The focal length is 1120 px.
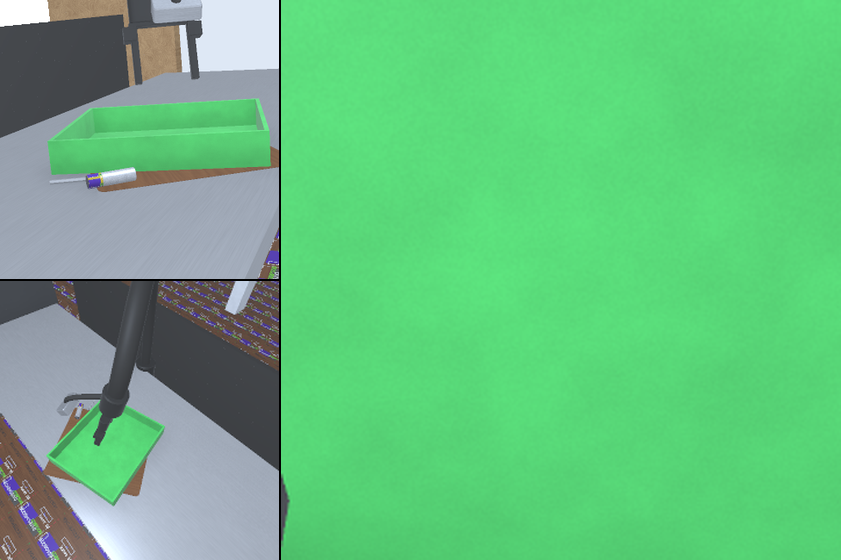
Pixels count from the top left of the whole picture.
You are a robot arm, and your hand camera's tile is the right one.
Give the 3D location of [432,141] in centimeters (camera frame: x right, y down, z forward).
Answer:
(-2.5, -2.7, 22.0)

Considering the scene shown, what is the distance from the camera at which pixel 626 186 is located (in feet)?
0.74

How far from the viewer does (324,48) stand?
0.688 ft

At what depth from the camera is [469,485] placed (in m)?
0.26

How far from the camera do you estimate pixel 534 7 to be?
0.21 m

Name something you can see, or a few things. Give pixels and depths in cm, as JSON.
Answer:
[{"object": "tray", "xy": [520, 274], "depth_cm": 23.5}]

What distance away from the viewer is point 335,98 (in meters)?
0.21

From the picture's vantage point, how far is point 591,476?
0.866 feet

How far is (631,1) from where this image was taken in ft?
0.68

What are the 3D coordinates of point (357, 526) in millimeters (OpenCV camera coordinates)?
(-49, 60, 270)

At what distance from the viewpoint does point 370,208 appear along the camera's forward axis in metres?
0.23
